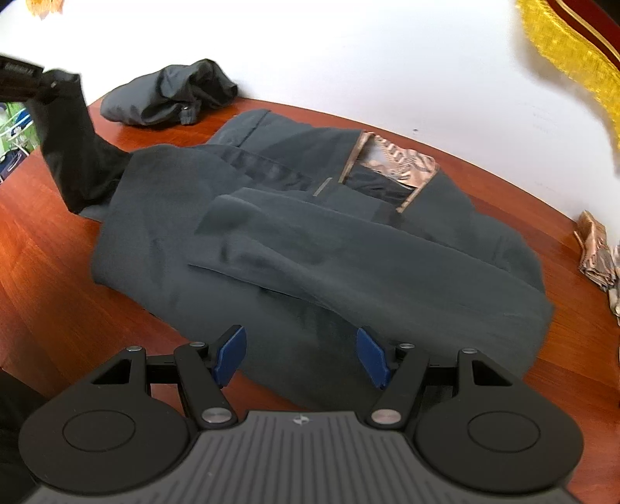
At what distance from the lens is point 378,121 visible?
0.500 meters

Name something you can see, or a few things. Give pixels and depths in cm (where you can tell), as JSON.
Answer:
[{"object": "dark grey jacket", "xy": [310, 240], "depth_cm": 30.6}, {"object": "wooden table", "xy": [46, 271]}]

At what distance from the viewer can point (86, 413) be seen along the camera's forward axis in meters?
0.046

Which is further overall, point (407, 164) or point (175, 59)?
point (175, 59)

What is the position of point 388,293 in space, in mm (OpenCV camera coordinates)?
(80, 29, 263)

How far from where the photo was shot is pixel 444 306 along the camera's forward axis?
25.4 centimetres

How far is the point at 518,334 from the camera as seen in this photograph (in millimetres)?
230

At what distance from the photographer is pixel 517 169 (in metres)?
0.420

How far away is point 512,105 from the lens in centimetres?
33.9

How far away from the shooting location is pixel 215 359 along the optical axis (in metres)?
0.091

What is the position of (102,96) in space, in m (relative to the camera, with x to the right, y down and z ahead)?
(-0.684, -0.565, 0.681)

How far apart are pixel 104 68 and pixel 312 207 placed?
93.2cm

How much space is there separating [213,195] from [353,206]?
178 millimetres

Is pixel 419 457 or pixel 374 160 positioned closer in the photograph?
pixel 419 457

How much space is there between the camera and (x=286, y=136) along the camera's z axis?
14.83 inches

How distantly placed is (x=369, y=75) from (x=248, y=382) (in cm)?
51.3

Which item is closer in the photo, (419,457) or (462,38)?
(419,457)

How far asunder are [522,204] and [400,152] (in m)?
0.266
